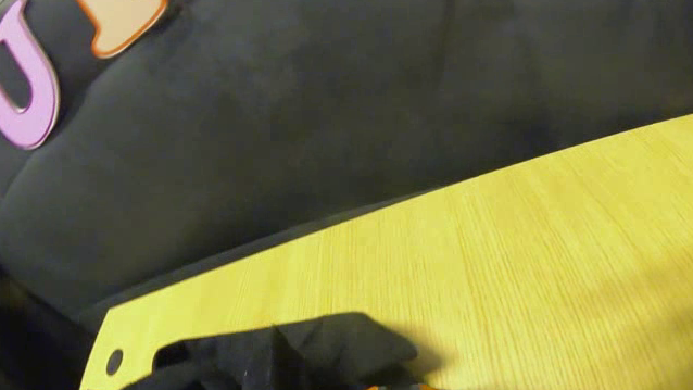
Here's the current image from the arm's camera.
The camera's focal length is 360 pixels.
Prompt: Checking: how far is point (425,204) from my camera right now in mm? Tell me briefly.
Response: Somewhere near 351 mm.

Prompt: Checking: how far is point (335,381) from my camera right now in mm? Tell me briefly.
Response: Somewhere near 202 mm.

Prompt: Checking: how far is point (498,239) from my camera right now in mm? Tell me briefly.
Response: Somewhere near 270 mm.

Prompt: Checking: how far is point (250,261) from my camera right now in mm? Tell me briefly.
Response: Somewhere near 411 mm.

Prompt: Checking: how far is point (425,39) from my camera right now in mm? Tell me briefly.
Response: Somewhere near 371 mm.

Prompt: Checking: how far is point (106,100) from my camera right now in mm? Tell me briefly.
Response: Somewhere near 397 mm.

